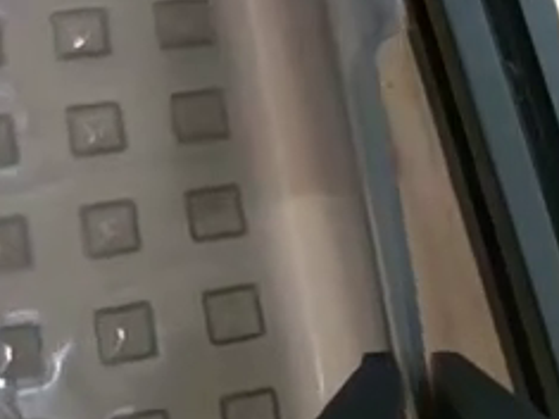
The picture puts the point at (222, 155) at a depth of 14 centimeters.
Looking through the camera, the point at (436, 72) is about 13 centimeters away.
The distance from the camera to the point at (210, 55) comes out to 15 centimeters.
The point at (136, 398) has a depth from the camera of 14 centimeters.
